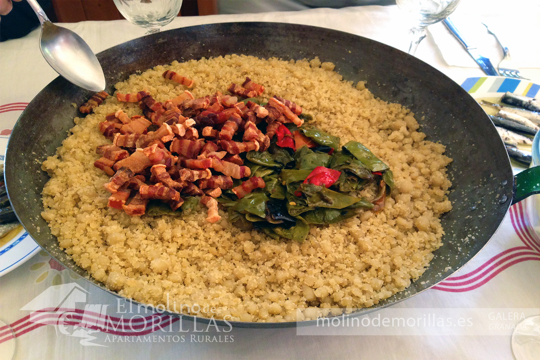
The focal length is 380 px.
What's the depth to the cooked green pepper @ (326,197)? (in cm) Roughly is fine.
About 36 centimeters
distance from camera to the red pepper piece @ (323,176)? (in cm) Roughly is fine.
About 37 centimeters
Could you check if the fork @ (506,60) is closer to the camera than 30 centimeters?
No
Say the depth of the couscous-like crumbs @ (256,255). (in cm) Roughly is fine.
About 34 centimeters
